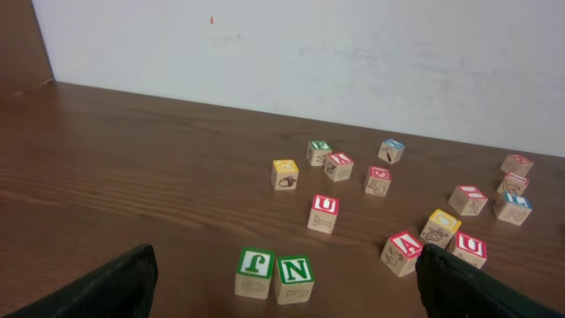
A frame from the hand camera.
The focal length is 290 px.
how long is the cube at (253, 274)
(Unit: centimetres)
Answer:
Approx. 4.2 centimetres.
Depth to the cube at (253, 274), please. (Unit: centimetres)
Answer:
Approx. 24.4 centimetres.
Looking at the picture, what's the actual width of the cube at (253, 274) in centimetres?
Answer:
Approx. 2.9 centimetres.
